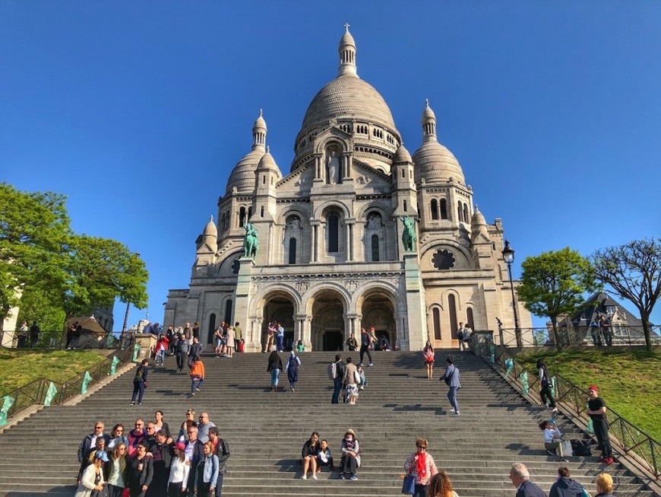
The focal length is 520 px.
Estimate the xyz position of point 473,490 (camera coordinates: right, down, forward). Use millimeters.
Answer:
(2971, 5013, 10836)

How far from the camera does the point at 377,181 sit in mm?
39062

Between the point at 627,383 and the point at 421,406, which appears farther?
the point at 627,383

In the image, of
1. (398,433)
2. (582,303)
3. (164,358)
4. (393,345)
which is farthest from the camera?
(393,345)

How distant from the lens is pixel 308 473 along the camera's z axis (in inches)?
460

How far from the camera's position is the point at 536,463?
11945 millimetres

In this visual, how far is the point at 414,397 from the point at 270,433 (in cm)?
566

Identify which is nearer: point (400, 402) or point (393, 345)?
point (400, 402)

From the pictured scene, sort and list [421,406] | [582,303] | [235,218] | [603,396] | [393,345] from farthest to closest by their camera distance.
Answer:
[235,218] > [393,345] > [582,303] > [603,396] > [421,406]

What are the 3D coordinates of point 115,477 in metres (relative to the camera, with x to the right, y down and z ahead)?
(-3.88, 4.13, 9.43)

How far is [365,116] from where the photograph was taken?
5338cm

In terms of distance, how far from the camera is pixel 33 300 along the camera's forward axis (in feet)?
100

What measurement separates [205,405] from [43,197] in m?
19.6

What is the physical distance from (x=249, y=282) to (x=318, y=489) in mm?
22989

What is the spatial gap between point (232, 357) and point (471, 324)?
20691 mm

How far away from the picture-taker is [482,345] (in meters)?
24.4

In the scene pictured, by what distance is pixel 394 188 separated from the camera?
3791 centimetres

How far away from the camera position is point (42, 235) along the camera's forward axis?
27.3 meters

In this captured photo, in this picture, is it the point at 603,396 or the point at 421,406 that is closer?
the point at 421,406

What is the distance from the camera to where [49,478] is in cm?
1222

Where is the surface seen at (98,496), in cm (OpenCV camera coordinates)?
(-399, 425, 897)

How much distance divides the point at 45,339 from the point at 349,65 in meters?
46.9

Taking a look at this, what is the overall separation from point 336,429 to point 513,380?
319 inches
